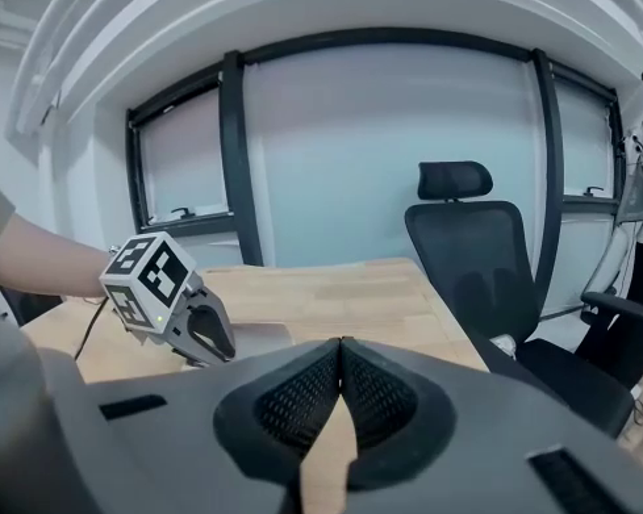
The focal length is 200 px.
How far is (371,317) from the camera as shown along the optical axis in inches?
14.28

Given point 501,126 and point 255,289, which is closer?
point 255,289

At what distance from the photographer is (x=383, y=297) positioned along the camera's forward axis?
0.423m

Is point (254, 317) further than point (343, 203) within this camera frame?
No

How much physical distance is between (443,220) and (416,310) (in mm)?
437

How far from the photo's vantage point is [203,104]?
0.842 meters

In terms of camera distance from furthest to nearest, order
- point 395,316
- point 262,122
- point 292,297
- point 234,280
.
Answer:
point 262,122, point 234,280, point 292,297, point 395,316

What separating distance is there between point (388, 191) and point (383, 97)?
44.5 cm

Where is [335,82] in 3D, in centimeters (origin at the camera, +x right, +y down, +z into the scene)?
(4.7, -81.0, 72.5)

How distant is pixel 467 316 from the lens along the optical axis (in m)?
0.553

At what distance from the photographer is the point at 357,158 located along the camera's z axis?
2.738 feet

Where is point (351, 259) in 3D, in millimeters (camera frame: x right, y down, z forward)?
(153, 15, 1005)

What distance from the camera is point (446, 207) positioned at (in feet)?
2.073

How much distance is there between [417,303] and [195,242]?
4.003 ft

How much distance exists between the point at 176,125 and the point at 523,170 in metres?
1.967

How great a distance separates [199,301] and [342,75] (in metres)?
1.040

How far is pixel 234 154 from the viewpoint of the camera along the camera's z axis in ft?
2.745

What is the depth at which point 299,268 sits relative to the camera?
2.134 ft

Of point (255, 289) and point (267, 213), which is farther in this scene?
point (267, 213)

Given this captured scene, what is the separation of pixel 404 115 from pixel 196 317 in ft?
3.362

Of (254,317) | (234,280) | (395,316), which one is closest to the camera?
(395,316)

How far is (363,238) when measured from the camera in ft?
3.141

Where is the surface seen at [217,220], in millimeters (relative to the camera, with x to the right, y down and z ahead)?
(-549, -185, 989)
